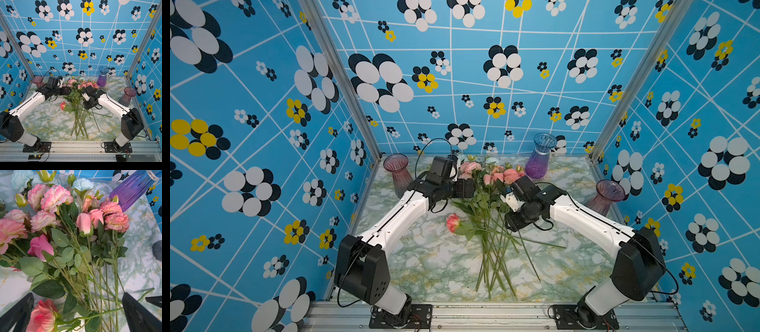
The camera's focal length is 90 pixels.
**Question:** State whether the pink flowers @ (2, 233) appears left or right of the gripper.
A: left B: right
**Answer:** A

**Question:** I'd like to know the vertical offset, gripper frame, from my fingers' line to the pink flowers @ (2, 233).
A: 32 mm up B: 32 mm down
**Answer:** A

**Question:** What distance is the pink flowers @ (2, 233) from the camera at?
A: 168 mm B: 330 mm
**Answer:** A

